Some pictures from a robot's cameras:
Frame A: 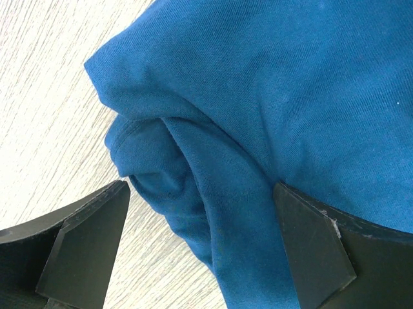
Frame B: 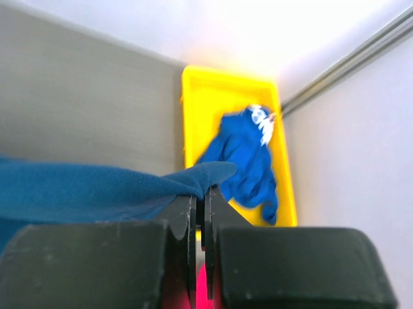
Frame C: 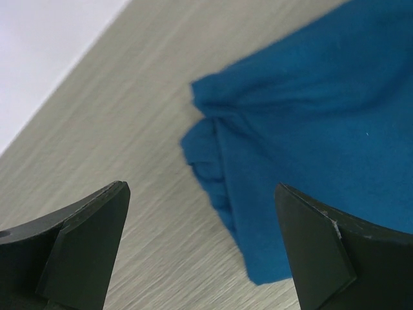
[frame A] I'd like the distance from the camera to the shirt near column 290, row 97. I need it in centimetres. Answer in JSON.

{"estimate_cm": 11.9}

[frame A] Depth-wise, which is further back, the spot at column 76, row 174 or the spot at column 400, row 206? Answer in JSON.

{"estimate": "spot at column 76, row 174"}

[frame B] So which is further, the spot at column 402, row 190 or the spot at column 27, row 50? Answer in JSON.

{"estimate": "spot at column 27, row 50"}

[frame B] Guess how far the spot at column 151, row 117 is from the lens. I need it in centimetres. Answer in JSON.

{"estimate_cm": 57.2}

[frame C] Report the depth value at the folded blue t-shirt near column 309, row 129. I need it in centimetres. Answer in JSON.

{"estimate_cm": 20.9}

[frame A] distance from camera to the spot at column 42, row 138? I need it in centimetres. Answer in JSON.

{"estimate_cm": 21.0}

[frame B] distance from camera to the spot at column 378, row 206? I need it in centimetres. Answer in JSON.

{"estimate_cm": 41.2}

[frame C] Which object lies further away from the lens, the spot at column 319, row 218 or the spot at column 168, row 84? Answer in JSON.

{"estimate": "spot at column 168, row 84"}

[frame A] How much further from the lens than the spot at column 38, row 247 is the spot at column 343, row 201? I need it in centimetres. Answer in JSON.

{"estimate_cm": 5.8}

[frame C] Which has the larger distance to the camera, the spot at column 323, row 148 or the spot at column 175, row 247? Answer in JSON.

{"estimate": "spot at column 175, row 247"}

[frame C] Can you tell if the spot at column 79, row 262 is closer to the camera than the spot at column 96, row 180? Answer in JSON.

{"estimate": true}

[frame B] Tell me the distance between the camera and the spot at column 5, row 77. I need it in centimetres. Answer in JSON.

{"estimate_cm": 49.0}

